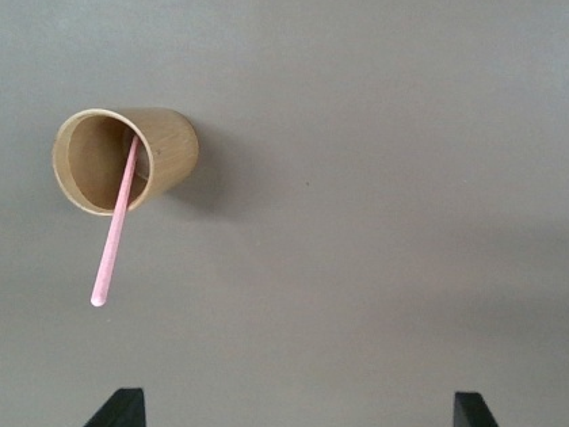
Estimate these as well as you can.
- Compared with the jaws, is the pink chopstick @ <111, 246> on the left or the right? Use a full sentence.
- From the hand's current position, the pink chopstick @ <111, 246> is to the left.
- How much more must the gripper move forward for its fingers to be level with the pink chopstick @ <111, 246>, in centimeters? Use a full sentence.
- Moving straight along its axis, the tool tip reaches the level of the pink chopstick @ <111, 246> after 21.6 cm.
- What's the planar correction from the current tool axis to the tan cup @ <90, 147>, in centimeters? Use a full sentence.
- In the gripper's frame, pointing the fingers straight at the tan cup @ <90, 147> calls for a shift of 19.7 cm left and 8.3 cm up.
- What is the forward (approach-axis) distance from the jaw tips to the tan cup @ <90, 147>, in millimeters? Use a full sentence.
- The approach depth from the fingertips to the tan cup @ <90, 147> is about 289 mm.
